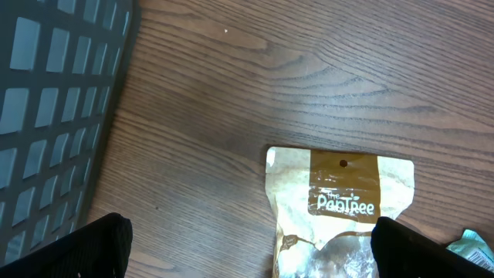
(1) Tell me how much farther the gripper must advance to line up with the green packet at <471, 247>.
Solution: About 0.125 m.
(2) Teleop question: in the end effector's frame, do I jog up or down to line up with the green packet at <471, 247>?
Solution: It's down.
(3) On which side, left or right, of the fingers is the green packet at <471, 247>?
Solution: I'm going with right.
